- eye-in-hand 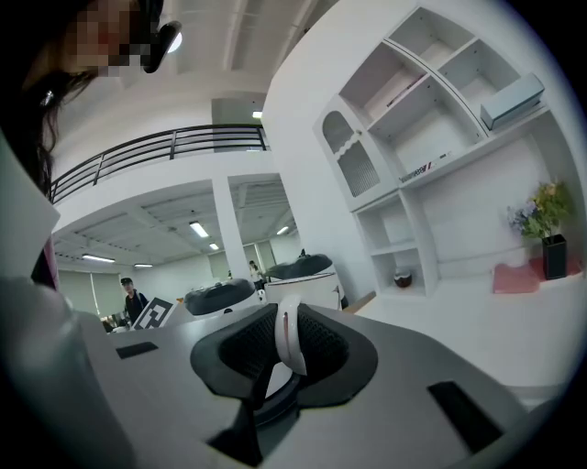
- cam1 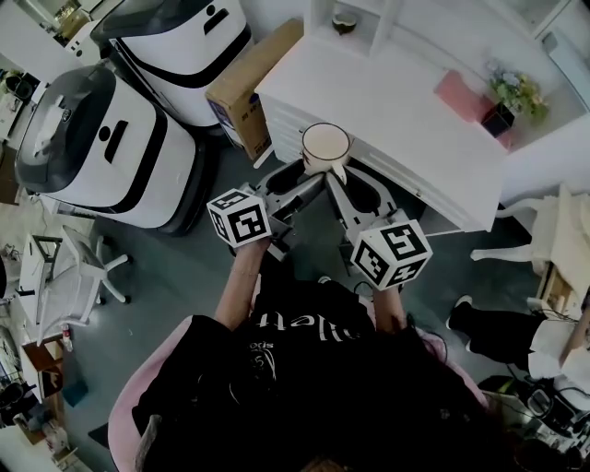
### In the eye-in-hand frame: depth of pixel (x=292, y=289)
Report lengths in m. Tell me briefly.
Approximately 0.11 m.

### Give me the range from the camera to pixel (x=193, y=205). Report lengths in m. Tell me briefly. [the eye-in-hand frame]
Around 2.42 m.

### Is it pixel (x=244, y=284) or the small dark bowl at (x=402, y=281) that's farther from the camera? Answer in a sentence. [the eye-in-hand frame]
The more distant is pixel (x=244, y=284).

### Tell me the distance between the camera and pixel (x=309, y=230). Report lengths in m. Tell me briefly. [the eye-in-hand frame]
Roughly 1.71 m from the viewpoint.

